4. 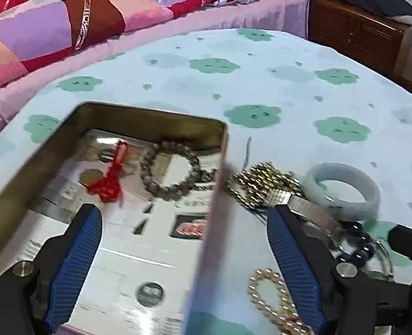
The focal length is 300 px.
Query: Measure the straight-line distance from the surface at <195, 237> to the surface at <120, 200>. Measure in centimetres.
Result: ~7.2 cm
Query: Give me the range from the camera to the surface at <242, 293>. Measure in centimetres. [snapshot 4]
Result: ~19.5 cm
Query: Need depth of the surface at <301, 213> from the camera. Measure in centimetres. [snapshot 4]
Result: ~22.0 cm
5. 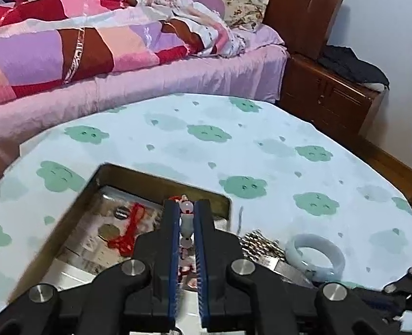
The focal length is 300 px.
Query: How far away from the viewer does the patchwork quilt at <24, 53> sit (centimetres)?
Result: ~68.5 cm
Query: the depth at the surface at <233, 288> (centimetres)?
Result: ~8.0 cm
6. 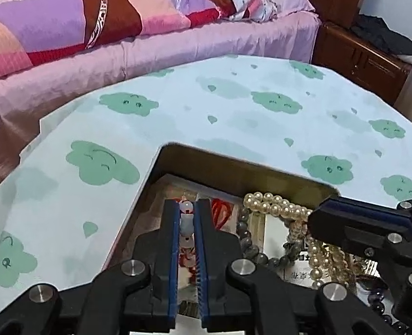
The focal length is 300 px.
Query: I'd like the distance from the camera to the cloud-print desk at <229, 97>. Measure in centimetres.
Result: ~36.9 cm
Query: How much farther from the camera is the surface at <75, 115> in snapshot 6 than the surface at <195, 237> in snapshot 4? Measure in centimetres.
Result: 6.3 cm
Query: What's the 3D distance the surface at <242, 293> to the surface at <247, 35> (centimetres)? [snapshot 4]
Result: ~42.1 cm
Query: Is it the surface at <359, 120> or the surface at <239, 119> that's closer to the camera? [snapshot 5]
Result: the surface at <239, 119>
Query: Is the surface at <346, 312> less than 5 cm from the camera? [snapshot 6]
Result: no
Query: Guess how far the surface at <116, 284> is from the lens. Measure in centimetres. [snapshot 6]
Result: ~7.5 cm
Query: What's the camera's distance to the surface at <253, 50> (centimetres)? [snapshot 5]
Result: ~144.8 cm
